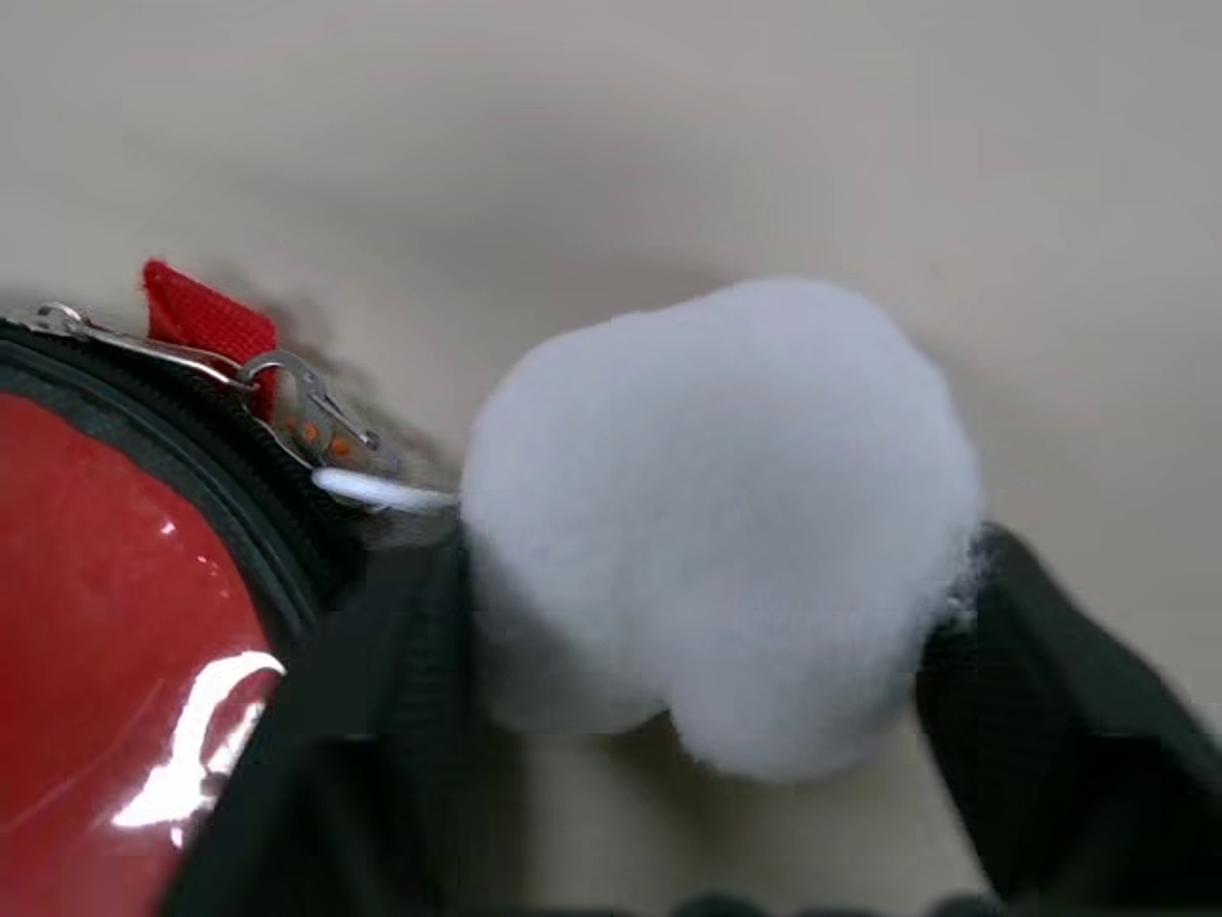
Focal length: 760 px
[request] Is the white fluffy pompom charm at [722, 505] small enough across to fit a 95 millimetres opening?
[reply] yes
